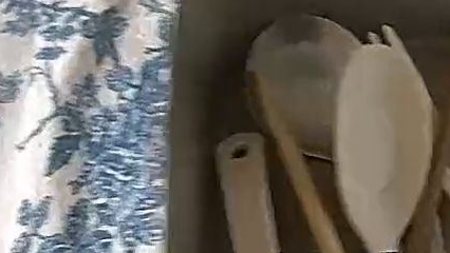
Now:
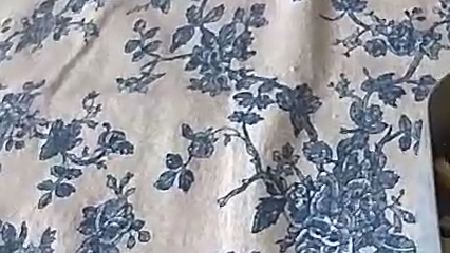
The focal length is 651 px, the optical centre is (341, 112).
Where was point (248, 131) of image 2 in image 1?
[51, 66]
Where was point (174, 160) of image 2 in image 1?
out of view
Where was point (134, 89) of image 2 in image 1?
out of view
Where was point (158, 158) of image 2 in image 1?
out of view
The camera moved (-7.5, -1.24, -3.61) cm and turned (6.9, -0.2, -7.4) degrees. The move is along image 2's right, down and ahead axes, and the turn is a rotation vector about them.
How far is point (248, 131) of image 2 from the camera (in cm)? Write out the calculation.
In image 1: (51, 66)
Lens distortion: too large to triangulate
Estimated depth: about 28.6 cm
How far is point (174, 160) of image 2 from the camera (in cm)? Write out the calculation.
In image 1: out of view, so can't triangulate
Estimated depth: about 27.6 cm
